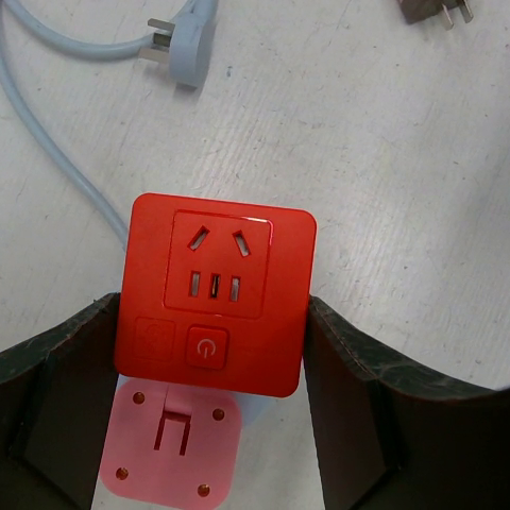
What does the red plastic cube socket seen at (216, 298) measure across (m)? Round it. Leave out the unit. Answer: 0.06
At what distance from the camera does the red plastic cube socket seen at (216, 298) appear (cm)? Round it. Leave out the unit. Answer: 13
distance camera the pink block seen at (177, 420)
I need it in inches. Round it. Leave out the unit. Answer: 8
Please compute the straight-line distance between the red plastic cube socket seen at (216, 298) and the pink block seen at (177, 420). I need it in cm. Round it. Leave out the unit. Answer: 10
